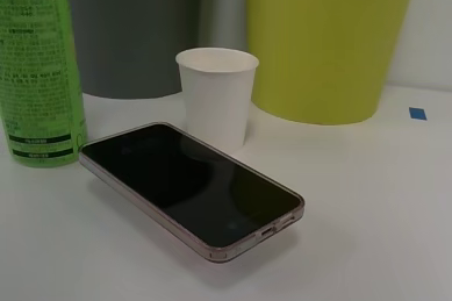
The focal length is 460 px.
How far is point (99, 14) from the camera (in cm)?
46.4
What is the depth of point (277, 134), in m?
0.475
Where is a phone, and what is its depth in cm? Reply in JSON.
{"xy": [215, 206], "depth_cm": 28.2}
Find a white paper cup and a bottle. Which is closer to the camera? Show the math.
White paper cup: at (217, 92), depth ≈ 38.2 cm
Bottle: at (41, 102), depth ≈ 34.7 cm
Comparison: 34.7 < 38.2
Answer: bottle
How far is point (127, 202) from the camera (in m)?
0.345
